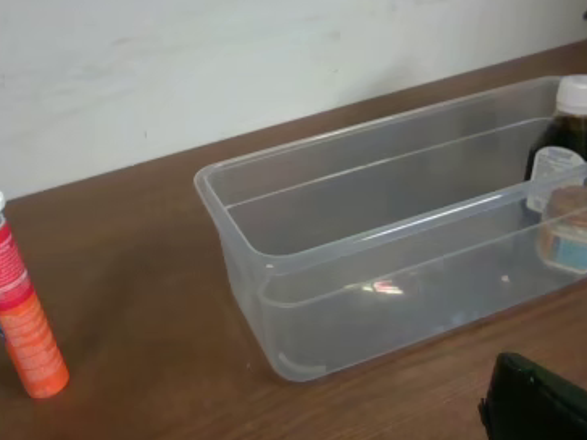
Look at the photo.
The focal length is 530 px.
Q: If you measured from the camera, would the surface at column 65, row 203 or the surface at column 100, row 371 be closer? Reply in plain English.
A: The surface at column 100, row 371, it seems.
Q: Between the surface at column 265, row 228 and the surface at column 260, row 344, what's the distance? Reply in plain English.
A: Roughly 9.4 centimeters.
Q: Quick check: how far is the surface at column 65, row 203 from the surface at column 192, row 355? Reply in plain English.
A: ~30.1 centimeters
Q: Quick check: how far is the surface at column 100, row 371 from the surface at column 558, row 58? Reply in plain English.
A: Roughly 80.4 centimeters in a straight line.
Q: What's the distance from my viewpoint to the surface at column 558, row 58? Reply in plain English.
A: 83.3 centimeters from the camera.
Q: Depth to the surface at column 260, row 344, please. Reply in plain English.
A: It's about 33.6 centimeters away.
